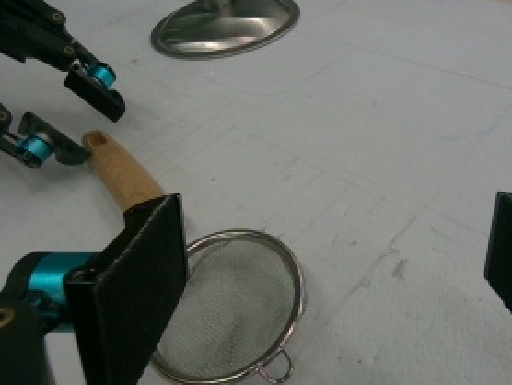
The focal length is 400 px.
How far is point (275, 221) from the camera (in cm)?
20.6
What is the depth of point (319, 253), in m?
0.188
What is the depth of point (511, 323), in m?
0.154
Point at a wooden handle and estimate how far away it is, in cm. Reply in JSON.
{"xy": [133, 186], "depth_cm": 21.2}
